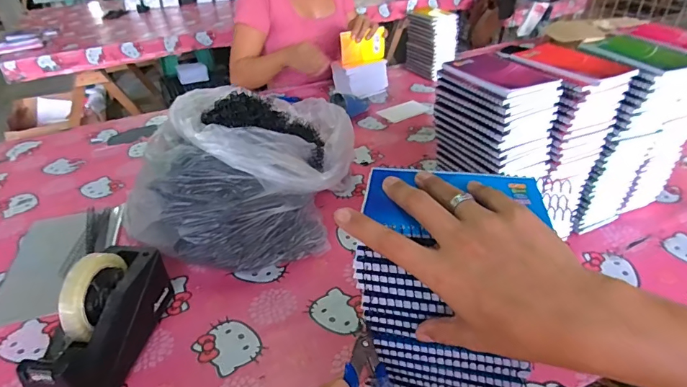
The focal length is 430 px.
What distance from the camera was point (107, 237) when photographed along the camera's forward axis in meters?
0.758

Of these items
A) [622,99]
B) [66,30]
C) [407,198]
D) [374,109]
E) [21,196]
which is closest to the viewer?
[407,198]

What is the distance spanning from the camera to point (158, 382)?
0.528 m

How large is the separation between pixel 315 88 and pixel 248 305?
2.936 feet

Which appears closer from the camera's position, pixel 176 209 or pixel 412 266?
pixel 412 266

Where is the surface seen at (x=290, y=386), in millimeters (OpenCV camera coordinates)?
(-64, 235, 517)

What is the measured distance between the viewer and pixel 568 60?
22.96 inches

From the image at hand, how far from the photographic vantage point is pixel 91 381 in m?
0.473

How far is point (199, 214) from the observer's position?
24.54 inches

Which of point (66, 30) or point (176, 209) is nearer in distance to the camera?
point (176, 209)

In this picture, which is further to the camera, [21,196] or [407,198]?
[21,196]

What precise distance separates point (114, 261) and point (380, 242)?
424 mm

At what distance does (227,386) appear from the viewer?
51.9cm

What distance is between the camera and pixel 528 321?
0.803 ft

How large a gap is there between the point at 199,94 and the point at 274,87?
69.0 centimetres

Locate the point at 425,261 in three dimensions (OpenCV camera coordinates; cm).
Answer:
(5.3, 4.4, 27.7)

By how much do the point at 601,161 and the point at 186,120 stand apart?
61.2 cm

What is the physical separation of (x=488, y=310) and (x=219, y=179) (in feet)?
1.541

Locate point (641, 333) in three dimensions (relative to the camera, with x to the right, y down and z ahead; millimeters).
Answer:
(160, 75, 231)

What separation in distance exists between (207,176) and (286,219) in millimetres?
145

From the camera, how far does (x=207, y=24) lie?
257.1cm

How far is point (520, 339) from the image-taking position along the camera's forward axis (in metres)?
0.249

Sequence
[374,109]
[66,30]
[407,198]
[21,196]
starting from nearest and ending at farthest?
[407,198], [21,196], [374,109], [66,30]
